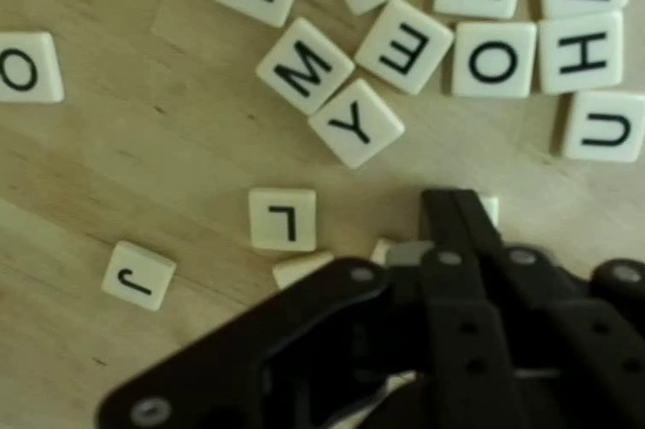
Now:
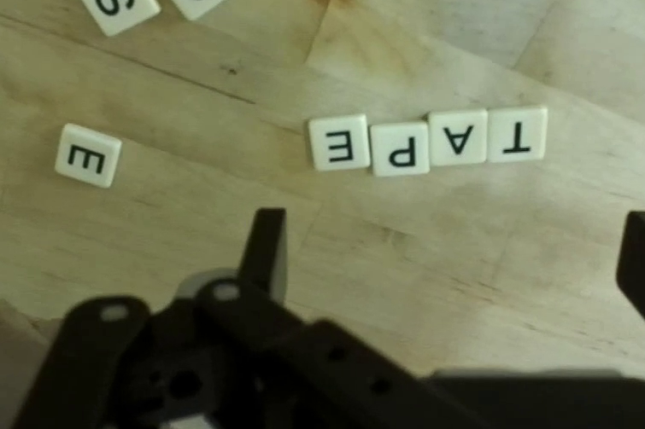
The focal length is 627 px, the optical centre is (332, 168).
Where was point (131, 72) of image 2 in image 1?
hidden
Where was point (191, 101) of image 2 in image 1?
hidden
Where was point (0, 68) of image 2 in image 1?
[177, 321]
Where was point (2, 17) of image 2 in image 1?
[193, 282]
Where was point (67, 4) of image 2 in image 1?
[257, 281]
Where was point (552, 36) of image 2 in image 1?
out of view
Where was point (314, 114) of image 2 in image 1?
hidden
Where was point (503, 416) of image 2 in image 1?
on the gripper
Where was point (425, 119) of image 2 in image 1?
hidden
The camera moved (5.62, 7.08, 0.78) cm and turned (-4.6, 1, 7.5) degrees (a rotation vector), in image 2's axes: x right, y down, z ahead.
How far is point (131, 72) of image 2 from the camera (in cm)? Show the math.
In image 1: hidden, so can't triangulate
Depth ≈ 19.7 cm
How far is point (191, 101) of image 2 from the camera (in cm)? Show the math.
In image 1: hidden, so can't triangulate
Depth ≈ 20.2 cm
